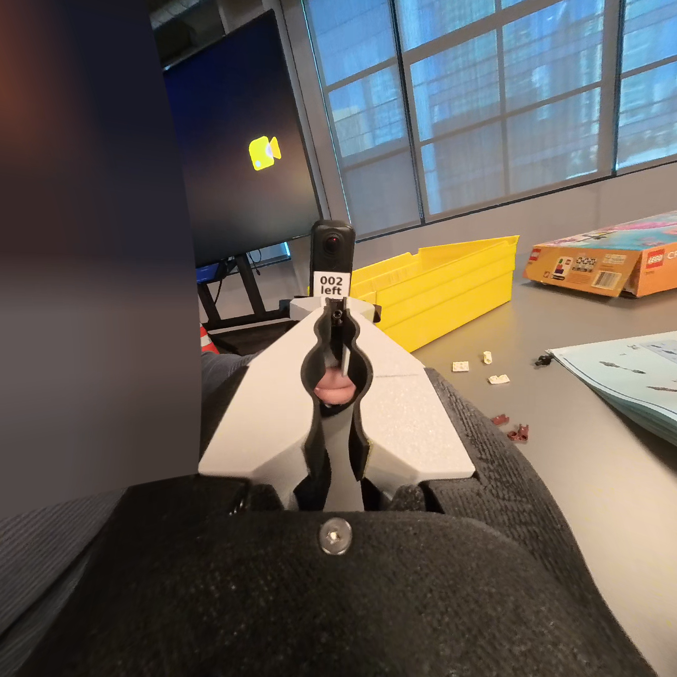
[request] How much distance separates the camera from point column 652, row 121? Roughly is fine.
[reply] ~88 inches
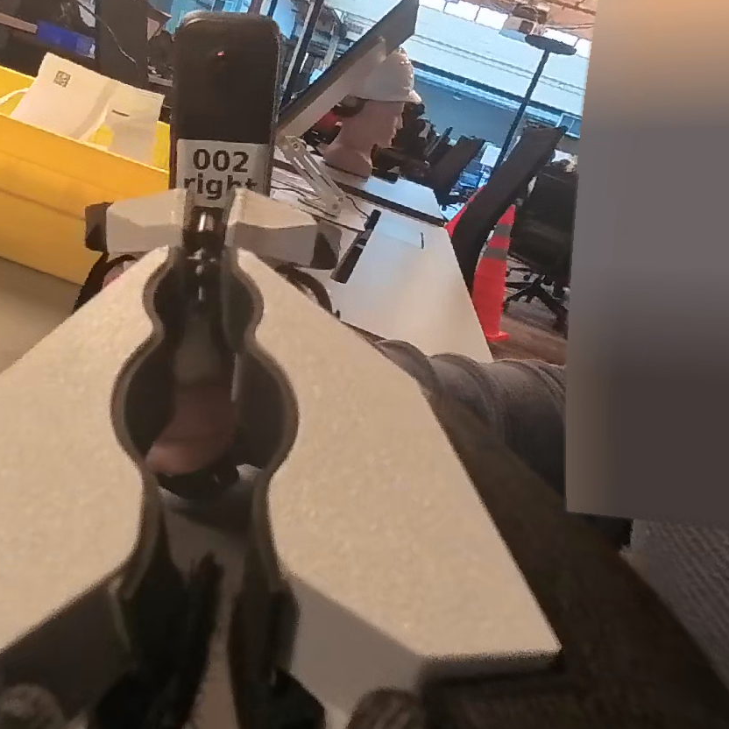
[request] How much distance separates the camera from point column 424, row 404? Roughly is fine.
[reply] ~4 inches
